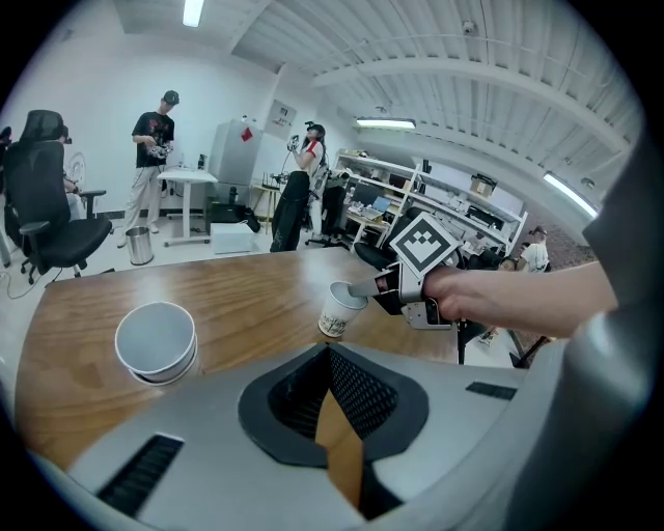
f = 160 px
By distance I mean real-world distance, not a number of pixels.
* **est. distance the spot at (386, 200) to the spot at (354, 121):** 2.60 metres
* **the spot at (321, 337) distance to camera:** 0.27 metres
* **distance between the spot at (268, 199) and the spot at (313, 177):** 1.24 metres
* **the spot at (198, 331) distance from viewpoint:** 0.19 metres
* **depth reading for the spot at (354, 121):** 3.05 metres
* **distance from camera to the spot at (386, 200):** 2.28 metres
